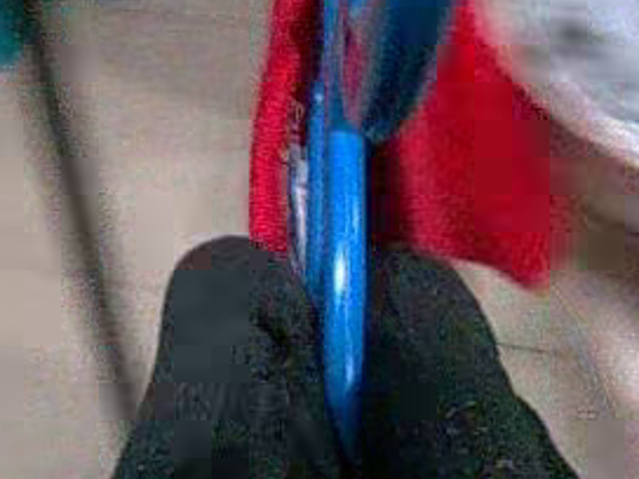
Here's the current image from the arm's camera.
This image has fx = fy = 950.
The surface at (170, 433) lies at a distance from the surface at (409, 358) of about 0.8 inches.
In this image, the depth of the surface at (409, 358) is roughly 2.9 inches.
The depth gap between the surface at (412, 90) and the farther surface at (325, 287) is 0.8 inches.
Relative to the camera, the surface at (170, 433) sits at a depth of 2.5 inches.
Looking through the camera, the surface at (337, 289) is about 3.2 inches away.
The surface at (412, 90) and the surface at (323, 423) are 1.0 inches apart.
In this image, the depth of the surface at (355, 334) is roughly 3.1 inches.
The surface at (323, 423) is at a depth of 2.7 inches.
